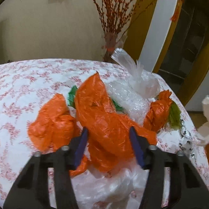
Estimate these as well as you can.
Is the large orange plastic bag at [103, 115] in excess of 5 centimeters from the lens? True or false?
true
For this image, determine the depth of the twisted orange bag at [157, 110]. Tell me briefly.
Roughly 17.7 centimeters.
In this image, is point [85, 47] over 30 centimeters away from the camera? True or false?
true
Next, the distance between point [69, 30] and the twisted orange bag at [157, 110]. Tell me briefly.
Somewhere around 79.3 centimeters.
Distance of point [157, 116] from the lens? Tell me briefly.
Point [157, 116] sits about 17.1 centimeters away.
